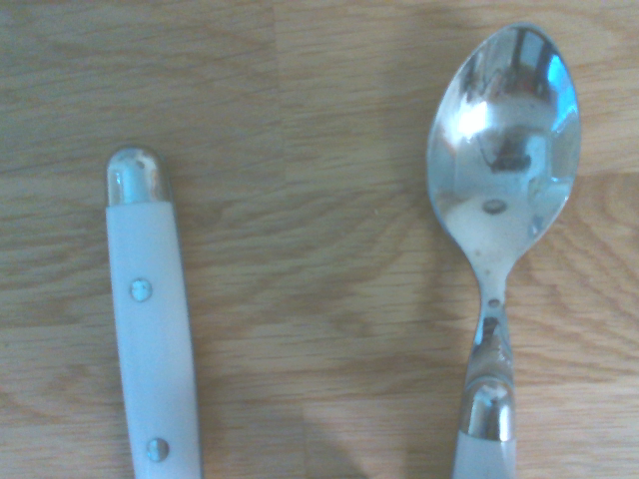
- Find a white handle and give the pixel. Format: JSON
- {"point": [149, 330]}
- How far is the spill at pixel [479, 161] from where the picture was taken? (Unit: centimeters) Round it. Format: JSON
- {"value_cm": null}
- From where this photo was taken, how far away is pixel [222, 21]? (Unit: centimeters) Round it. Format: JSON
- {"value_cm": 15}
